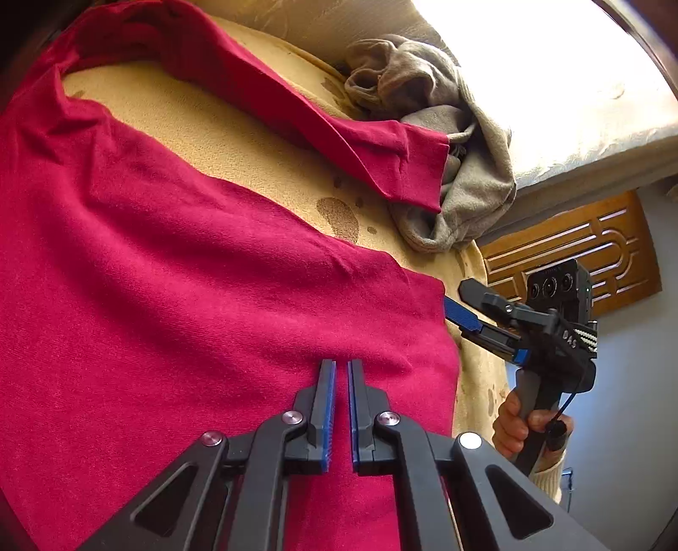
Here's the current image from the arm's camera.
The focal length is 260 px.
Input: is the surface at (184, 433) nearer to camera compared to the surface at (506, 113)
(Y/N)
Output: Y.
Input: What's the z-distance of the surface at (118, 329) from the camera?
Output: 7 cm.
Input: Distance between the surface at (506, 113) and the surface at (118, 329) please
Output: 71 cm.
Input: Give me the range from the camera to the surface at (153, 254).
Output: 8 cm.
Input: how far between the surface at (312, 143) and the surface at (478, 370)
Output: 32 cm.
Input: For the surface at (397, 318) and the surface at (478, 370), which is farther from the camera?
Output: The surface at (478, 370).
Input: What's the camera's distance to the surface at (312, 143)?
Output: 16 cm.
